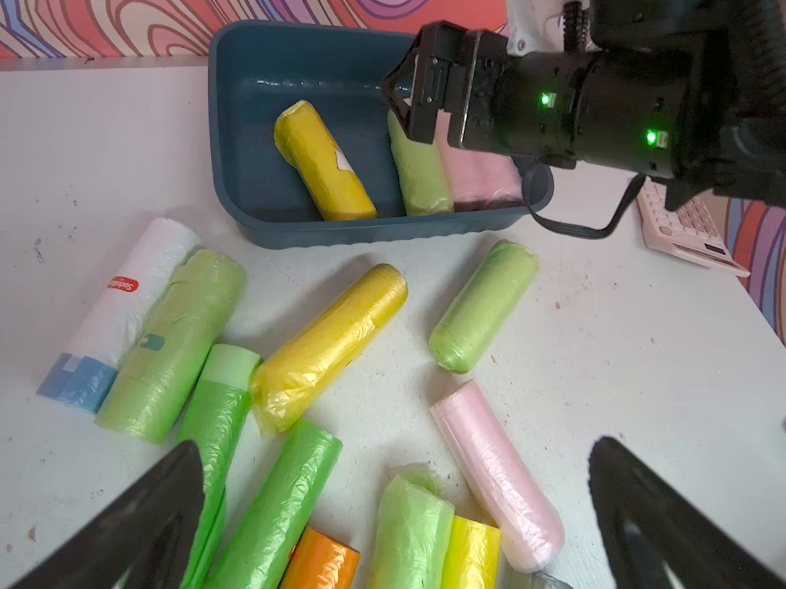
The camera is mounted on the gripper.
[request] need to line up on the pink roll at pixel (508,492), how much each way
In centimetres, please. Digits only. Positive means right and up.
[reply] (+9.1, -21.5)
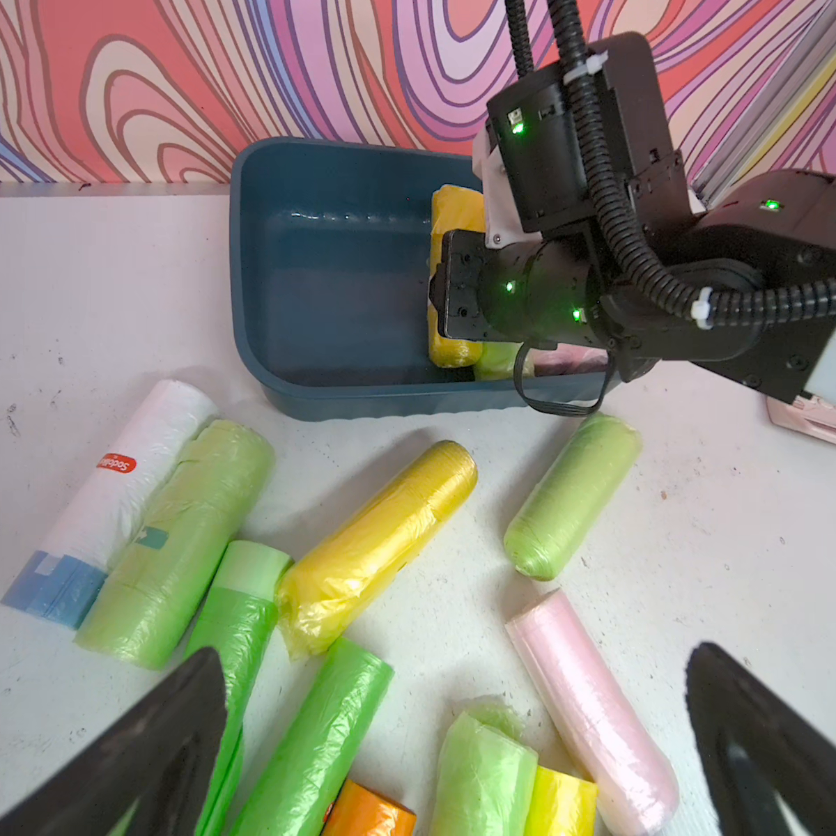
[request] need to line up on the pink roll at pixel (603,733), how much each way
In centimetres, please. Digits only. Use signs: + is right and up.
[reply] (+9.3, -20.6)
